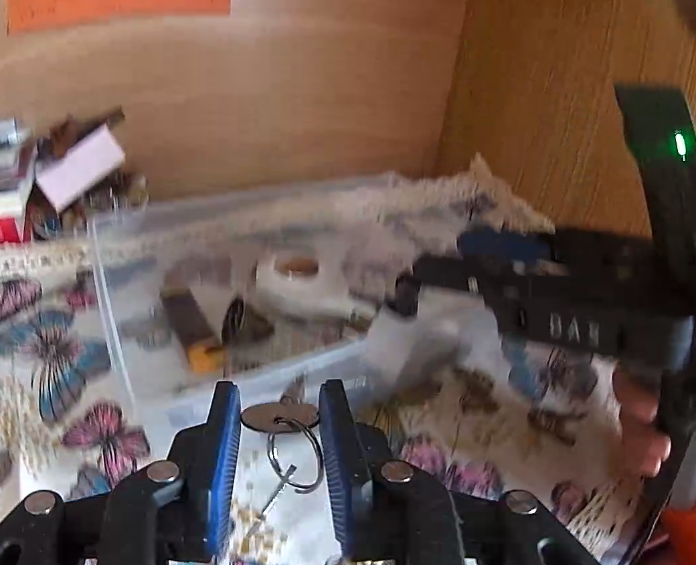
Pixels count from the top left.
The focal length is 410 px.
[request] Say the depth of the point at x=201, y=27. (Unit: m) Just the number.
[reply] 0.310
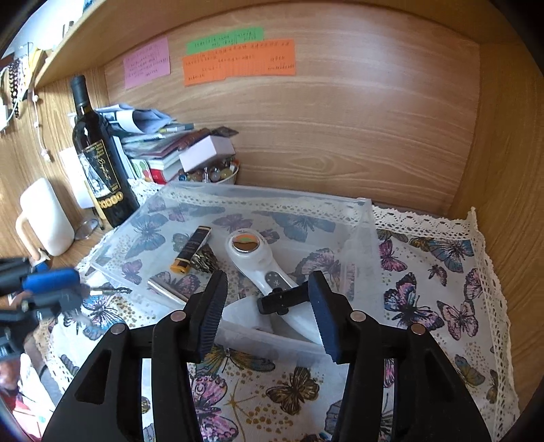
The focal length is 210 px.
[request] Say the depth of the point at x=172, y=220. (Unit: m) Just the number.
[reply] 0.309
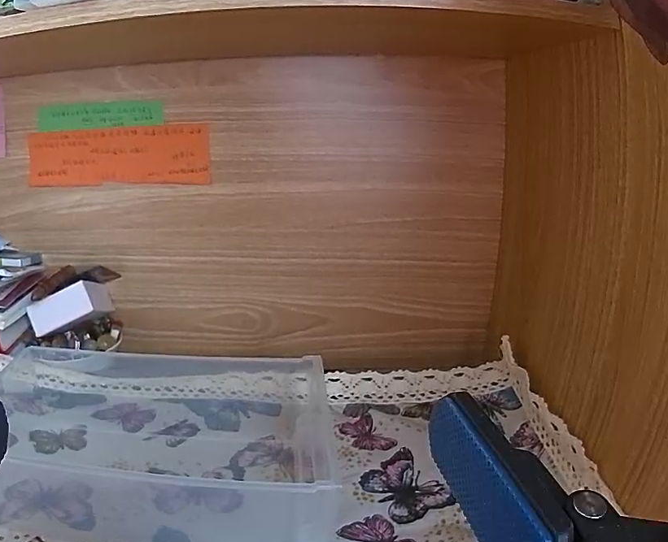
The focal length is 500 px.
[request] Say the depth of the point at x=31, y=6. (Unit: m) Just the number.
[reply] 0.234
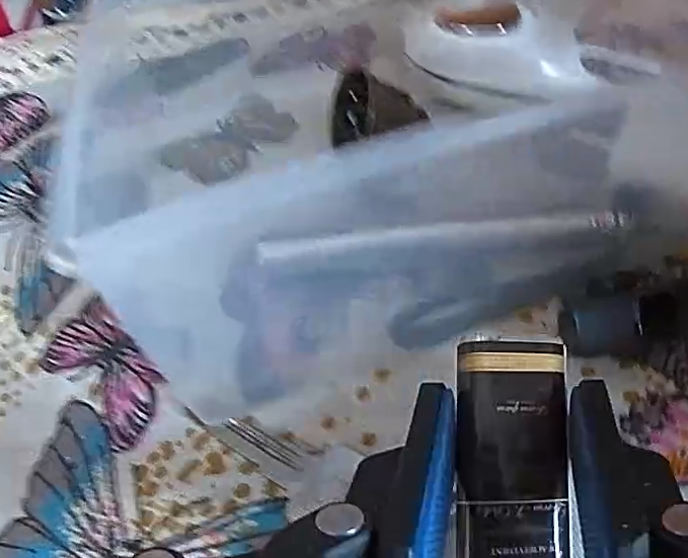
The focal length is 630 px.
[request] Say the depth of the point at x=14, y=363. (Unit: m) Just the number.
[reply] 0.183
